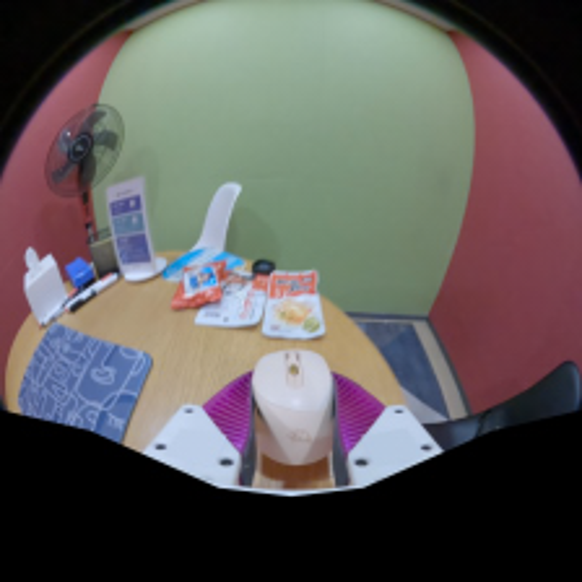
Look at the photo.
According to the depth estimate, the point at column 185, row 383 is 22.4 cm from the camera.
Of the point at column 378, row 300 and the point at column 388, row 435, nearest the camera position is the point at column 388, row 435.
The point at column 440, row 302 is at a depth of 129.4 cm.
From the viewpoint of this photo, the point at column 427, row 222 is 107.9 cm away.
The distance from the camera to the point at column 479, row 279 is 91.5 cm.
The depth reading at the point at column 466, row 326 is 100.3 cm.
